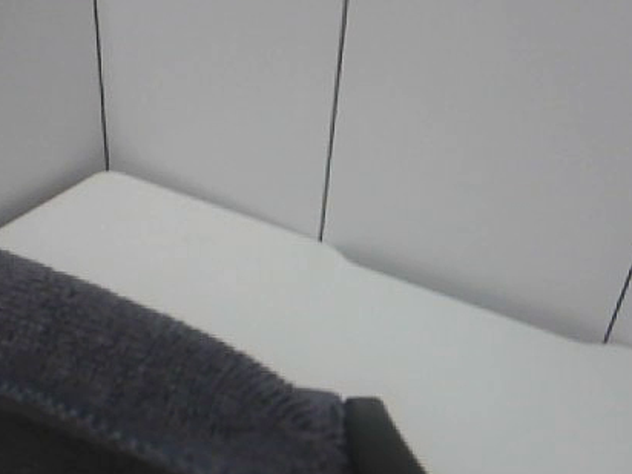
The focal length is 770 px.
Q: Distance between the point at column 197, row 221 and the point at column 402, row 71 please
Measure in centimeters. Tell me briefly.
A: Close to 35.1 centimeters.
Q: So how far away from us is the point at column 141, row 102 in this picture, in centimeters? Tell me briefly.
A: It's roughly 100.2 centimeters from the lens.
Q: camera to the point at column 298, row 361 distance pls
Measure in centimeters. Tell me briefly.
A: Around 81.0 centimeters.
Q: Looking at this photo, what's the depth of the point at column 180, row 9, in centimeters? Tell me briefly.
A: Maybe 90.6 centimeters.
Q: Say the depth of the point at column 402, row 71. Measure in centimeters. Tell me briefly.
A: 81.9 centimeters, roughly.
